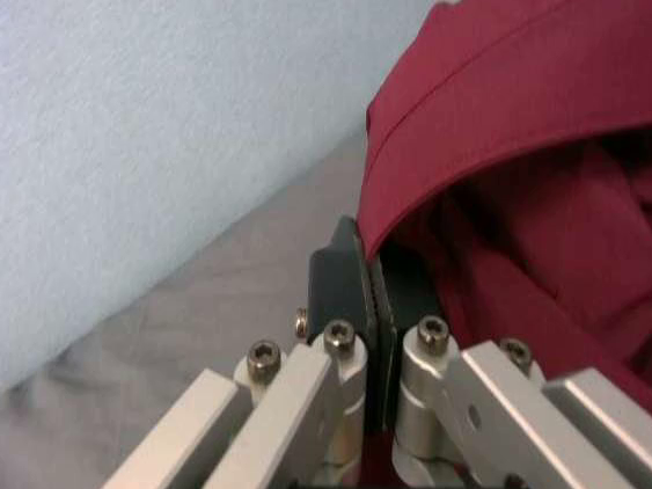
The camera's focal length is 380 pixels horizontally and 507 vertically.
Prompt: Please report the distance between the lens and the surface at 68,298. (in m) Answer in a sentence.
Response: From the viewpoint of this photo, the surface at 68,298 is 0.331 meters away.

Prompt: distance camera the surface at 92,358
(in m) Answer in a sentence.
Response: The surface at 92,358 lies at roughly 0.351 meters from the camera.

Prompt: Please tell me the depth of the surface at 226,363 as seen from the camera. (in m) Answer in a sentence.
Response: The distance from the camera to the surface at 226,363 is 0.273 meters.

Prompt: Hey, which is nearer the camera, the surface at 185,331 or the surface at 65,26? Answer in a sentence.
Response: Of the surface at 185,331 and the surface at 65,26, the camera is closer to the surface at 65,26.

